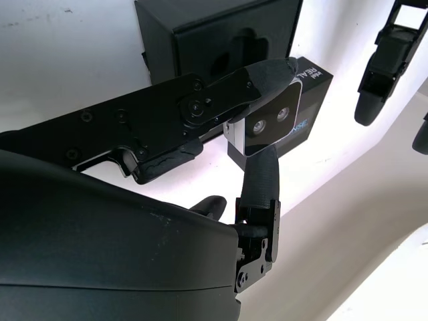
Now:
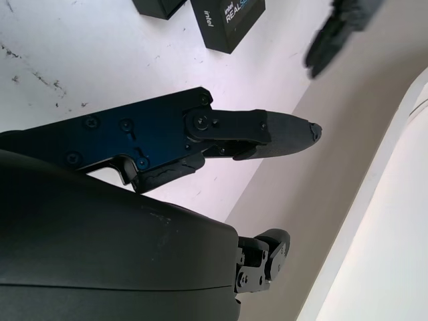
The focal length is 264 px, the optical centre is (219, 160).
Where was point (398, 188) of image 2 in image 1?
out of view
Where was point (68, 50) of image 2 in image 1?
hidden
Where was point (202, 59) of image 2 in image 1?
[225, 162]
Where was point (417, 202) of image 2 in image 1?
out of view
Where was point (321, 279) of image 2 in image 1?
out of view
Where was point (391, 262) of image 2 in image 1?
out of view
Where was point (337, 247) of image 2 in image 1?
out of view
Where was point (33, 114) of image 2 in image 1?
out of view
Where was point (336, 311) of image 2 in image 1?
out of view
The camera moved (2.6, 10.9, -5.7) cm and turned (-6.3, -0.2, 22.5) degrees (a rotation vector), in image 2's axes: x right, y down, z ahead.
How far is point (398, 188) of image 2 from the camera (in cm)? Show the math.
Match in image 1: out of view, so can't triangulate
Depth: about 65.7 cm
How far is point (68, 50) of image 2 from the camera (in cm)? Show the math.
Match in image 1: hidden, so can't triangulate
Depth: about 21.9 cm
